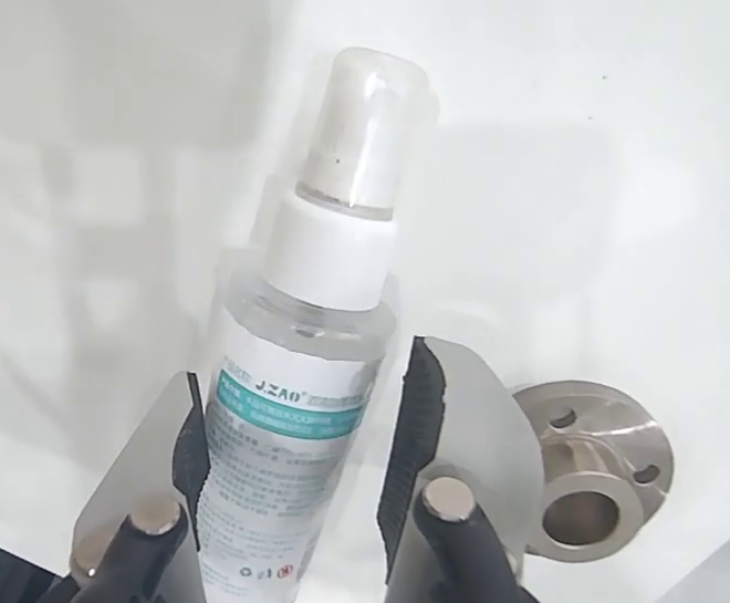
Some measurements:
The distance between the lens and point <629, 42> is 0.122m.
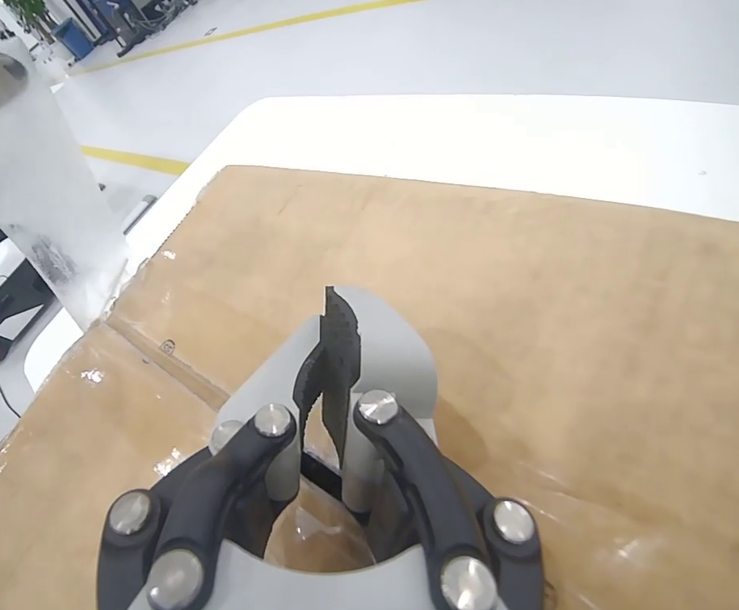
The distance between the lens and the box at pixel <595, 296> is 0.114m.
